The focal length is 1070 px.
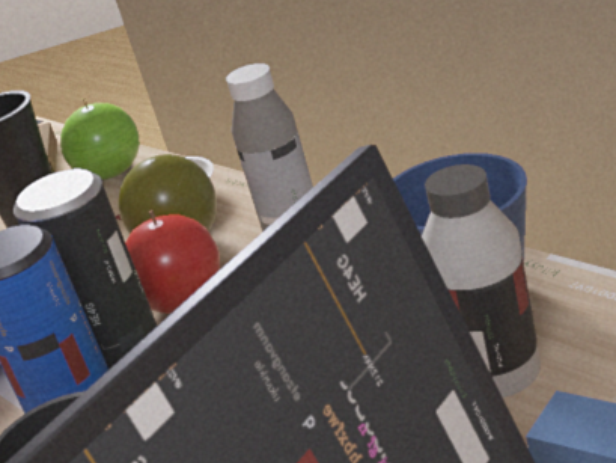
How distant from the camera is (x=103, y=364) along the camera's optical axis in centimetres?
59.8

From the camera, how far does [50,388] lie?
0.57m

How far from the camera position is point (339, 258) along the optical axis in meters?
0.35

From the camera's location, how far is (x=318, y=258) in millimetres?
339

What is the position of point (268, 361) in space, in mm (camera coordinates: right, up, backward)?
(-12, -39, -319)

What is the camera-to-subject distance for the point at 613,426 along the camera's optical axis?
0.46 metres

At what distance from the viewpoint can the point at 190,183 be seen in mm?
757

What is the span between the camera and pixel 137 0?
139.0 centimetres

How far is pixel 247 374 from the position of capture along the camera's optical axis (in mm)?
313

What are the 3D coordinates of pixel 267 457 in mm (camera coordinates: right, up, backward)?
(-12, -67, -314)

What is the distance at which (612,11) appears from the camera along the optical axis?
884 mm
